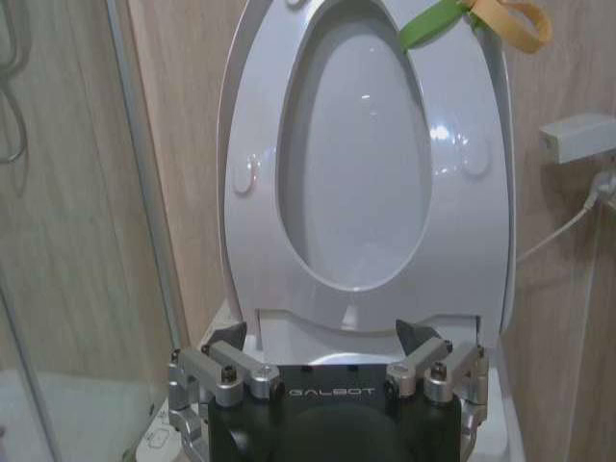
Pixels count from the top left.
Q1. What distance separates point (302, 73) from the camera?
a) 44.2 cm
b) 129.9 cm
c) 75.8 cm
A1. a) 44.2 cm

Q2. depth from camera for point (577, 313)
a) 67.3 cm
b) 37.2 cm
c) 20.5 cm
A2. a) 67.3 cm

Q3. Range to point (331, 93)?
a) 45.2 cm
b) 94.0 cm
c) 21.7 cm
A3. a) 45.2 cm

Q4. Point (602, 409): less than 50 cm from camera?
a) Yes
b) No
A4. b) No

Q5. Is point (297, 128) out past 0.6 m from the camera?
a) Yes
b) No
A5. b) No

